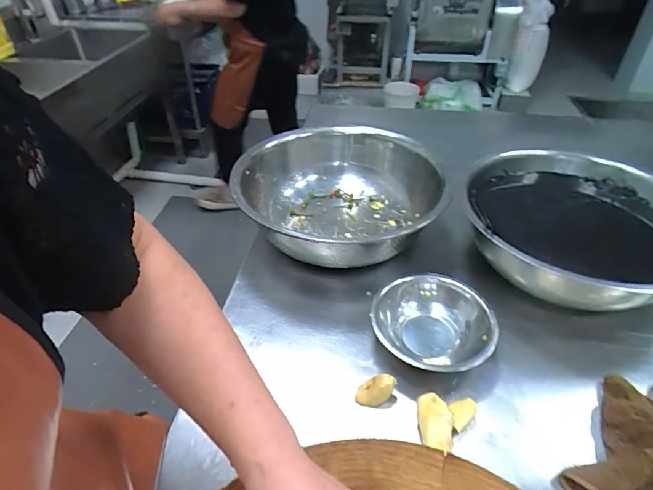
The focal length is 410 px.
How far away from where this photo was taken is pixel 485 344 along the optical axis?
563mm

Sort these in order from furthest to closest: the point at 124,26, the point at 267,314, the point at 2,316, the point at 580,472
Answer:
1. the point at 124,26
2. the point at 267,314
3. the point at 580,472
4. the point at 2,316

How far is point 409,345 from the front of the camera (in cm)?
59.5

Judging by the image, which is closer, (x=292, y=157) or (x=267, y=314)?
(x=267, y=314)

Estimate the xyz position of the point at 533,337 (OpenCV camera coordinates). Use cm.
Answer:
(31.4, 14.1, 62.8)

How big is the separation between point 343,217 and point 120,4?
2.05 metres

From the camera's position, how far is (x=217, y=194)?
7.660ft

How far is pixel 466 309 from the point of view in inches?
23.02

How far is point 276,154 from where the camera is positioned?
809 mm

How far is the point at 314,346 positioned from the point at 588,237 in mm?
552

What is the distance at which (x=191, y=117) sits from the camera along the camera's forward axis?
246.9 centimetres

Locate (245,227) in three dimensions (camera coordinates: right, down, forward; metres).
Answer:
(-0.422, -0.092, 2.151)

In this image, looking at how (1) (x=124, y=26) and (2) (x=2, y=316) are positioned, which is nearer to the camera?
(2) (x=2, y=316)

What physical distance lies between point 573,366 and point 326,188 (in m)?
0.56

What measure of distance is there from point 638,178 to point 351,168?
0.54 meters

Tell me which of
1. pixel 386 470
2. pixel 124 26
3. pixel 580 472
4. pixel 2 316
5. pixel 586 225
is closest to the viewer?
pixel 2 316

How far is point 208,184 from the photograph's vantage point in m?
2.39

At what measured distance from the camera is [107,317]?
1.054 feet

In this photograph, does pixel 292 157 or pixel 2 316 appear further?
pixel 292 157

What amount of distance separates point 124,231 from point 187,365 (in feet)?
0.35

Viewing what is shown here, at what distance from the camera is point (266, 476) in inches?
10.76

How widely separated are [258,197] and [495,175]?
47.9 cm

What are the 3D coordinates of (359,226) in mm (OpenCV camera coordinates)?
(64, -37, 814)
